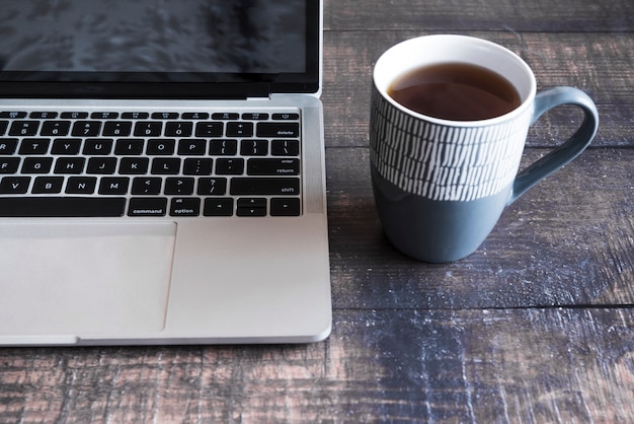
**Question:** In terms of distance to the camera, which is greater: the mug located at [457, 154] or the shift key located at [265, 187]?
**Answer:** The shift key.

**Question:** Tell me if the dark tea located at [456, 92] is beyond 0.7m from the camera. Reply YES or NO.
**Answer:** NO.

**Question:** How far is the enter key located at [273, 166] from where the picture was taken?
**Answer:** 0.64m.

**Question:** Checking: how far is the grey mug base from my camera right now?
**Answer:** 0.57m.

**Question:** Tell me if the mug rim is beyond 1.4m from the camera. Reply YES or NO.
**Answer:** NO.

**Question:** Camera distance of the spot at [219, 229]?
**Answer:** 0.60m.

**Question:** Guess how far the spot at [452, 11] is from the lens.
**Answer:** 0.82m.

